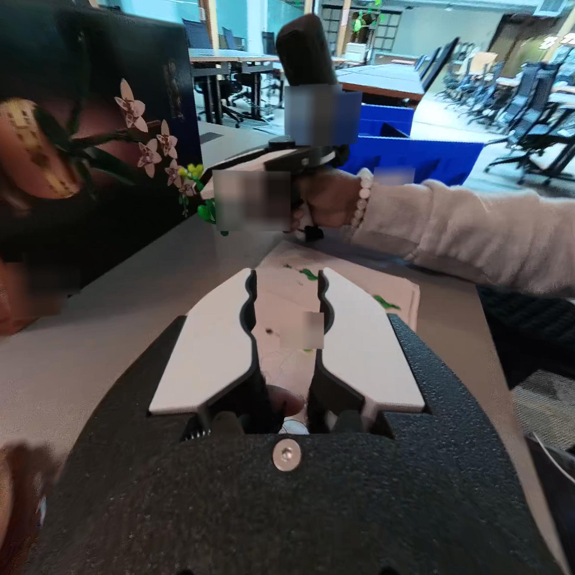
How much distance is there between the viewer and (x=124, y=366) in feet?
0.594

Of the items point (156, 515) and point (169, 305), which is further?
point (169, 305)

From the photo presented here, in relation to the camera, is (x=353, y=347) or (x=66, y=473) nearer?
(x=66, y=473)

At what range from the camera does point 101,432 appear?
0.189ft

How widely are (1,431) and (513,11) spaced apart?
7819 millimetres

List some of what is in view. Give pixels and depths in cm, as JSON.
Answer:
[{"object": "instruction booklet", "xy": [361, 277], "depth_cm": 28.2}, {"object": "black set box", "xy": [78, 156], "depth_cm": 19.2}, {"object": "black chair seat", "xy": [529, 326], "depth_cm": 30.2}]

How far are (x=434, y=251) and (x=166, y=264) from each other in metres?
0.300

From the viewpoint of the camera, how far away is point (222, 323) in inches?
3.50

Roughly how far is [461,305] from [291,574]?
294 mm

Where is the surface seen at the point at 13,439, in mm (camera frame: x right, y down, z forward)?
(-162, 90, 143)

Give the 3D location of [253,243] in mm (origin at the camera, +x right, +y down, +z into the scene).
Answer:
(-44, -56, 310)

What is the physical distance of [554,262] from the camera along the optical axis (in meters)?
0.251

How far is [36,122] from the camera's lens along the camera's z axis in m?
0.163

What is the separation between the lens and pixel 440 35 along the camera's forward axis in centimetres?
480.5

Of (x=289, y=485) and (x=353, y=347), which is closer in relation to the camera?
(x=289, y=485)

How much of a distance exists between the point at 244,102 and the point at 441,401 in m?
4.932

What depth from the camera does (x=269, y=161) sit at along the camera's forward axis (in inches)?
7.82

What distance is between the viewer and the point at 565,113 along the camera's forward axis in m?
2.377
